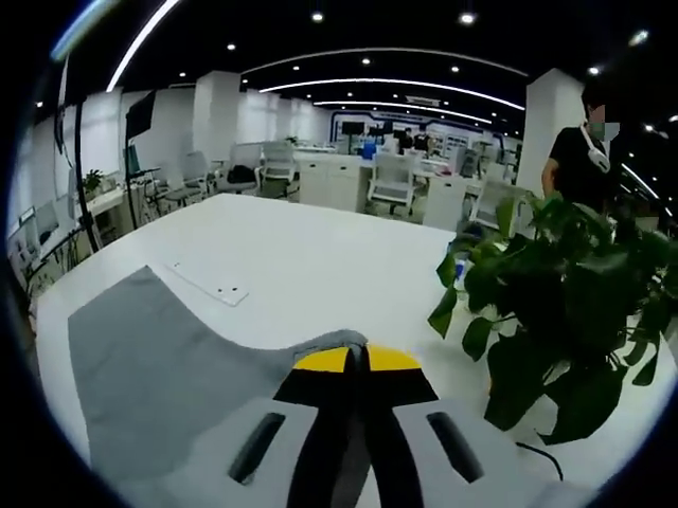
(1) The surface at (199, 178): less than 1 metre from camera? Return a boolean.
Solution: False
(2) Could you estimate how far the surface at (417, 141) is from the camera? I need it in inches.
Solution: 195
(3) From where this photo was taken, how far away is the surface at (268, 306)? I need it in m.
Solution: 0.39
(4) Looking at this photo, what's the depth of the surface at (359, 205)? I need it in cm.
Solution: 276
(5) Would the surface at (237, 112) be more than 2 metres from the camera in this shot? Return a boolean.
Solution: True
